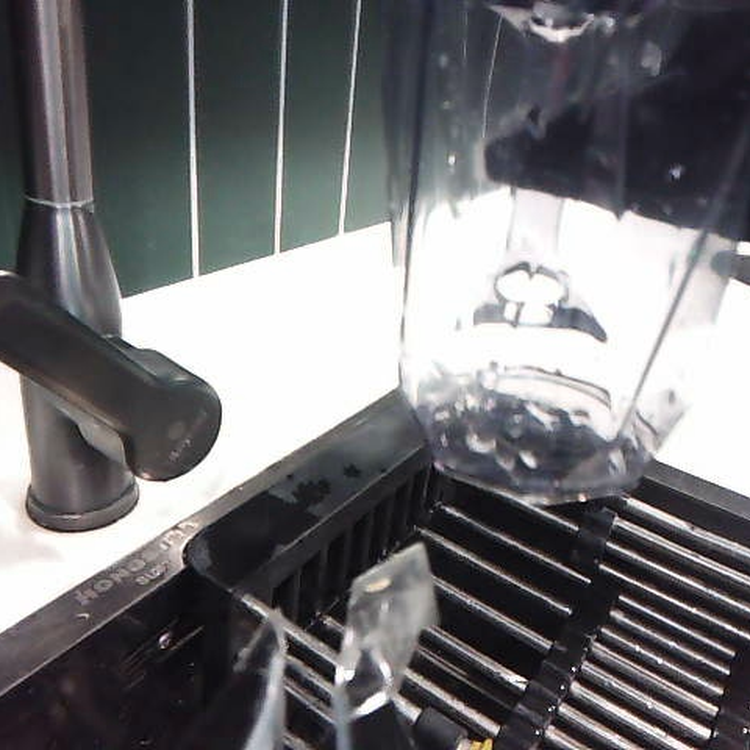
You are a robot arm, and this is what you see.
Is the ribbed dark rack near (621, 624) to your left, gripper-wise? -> nope
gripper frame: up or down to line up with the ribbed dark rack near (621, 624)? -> down
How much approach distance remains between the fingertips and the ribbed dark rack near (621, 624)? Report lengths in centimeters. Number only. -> 21.4
